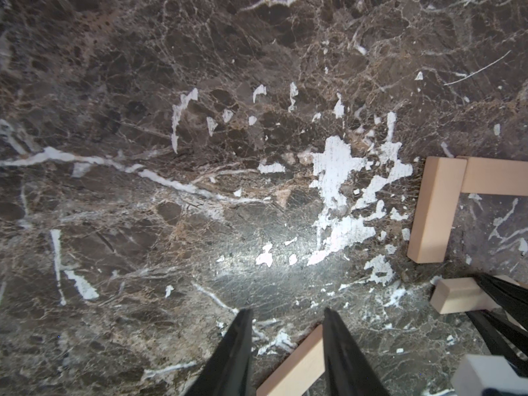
* **the block seen at (444, 174) left or right of hand:** right
* **hand-cam up/down offset from the tool axis to the block seen at (444, 174):** up: 0.021 meters
